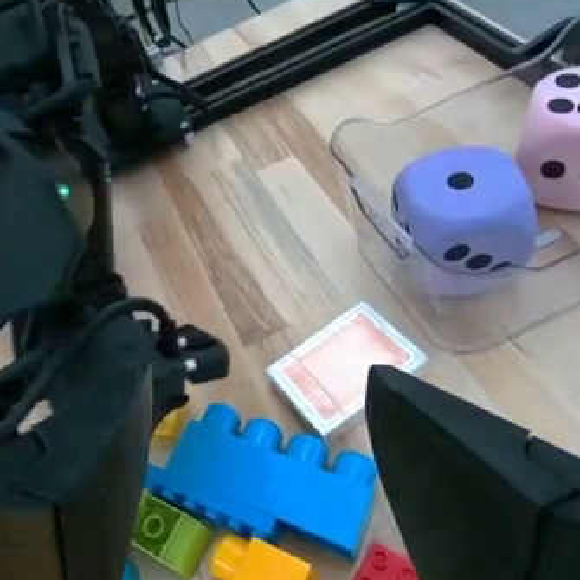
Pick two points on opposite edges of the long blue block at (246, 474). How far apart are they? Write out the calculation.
True span ≈ 12.9 cm
Opposite edges: (174, 448), (368, 518)
Span in pixels = √((368 - 174)² + (518 - 448)²) = 206 px
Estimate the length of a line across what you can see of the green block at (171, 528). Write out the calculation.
True span ≈ 3.2 cm
Opposite edges: (155, 558), (181, 511)
Span in pixels = √((181 - 155)² + (558 - 511)²) = 54 px
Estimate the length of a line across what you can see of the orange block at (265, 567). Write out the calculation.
True span ≈ 5.9 cm
Opposite edges: (212, 567), (310, 567)
Span in pixels = 310 - 212 = 98 px
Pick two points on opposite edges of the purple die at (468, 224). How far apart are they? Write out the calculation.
True span ≈ 10.3 cm
Opposite edges: (443, 149), (490, 286)
Span in pixels = √((490 - 443)² + (286 - 149)²) = 145 px
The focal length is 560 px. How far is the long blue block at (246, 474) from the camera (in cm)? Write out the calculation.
Depth = focal length × true span / span in pixels = 560 × 12.9 / 206 = 35.1 cm
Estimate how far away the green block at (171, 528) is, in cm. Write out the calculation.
Depth = focal length × true span / span in pixels = 560 × 3.2 / 54 = 33.2 cm
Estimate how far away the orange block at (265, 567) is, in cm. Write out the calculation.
Depth = focal length × true span / span in pixels = 560 × 5.9 / 98 = 33.7 cm
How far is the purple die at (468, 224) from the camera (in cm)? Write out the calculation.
Depth = focal length × true span / span in pixels = 560 × 10.3 / 145 = 39.8 cm
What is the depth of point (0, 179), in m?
0.195
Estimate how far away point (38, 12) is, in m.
0.246
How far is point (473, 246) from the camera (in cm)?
37.1
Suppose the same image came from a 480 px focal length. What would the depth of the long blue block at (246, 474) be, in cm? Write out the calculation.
Depth = focal length × true span / span in pixels = 480 × 12.9 / 206 = 30.1 cm
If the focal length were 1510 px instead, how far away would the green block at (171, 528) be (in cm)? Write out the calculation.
Depth = focal length × true span / span in pixels = 1510 × 3.2 / 54 = 89.5 cm
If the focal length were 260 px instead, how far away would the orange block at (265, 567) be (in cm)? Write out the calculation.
Depth = focal length × true span / span in pixels = 260 × 5.9 / 98 = 15.7 cm
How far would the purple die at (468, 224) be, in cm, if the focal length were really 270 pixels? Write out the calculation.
Depth = focal length × true span / span in pixels = 270 × 10.3 / 145 = 19.2 cm
